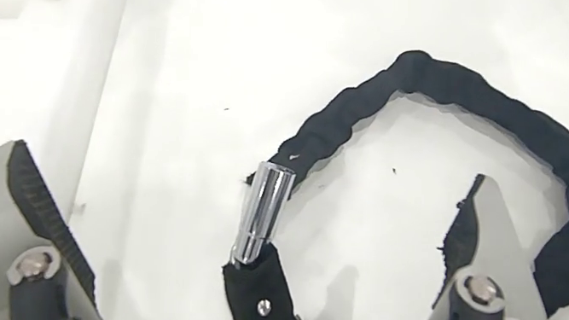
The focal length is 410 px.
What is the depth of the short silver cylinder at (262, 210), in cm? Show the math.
True size ≈ 4.9 cm
Edge pixels: (243, 263), (279, 165)
Size in pixels = sqrt((279 - 243)^2 + (263 - 165)^2) = 104 px
Depth = focal length * true size / size in pixels = 410 * 4.9 / 104 = 19.3 cm
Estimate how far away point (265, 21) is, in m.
0.30
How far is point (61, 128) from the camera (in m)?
0.21
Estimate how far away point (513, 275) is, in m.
0.09
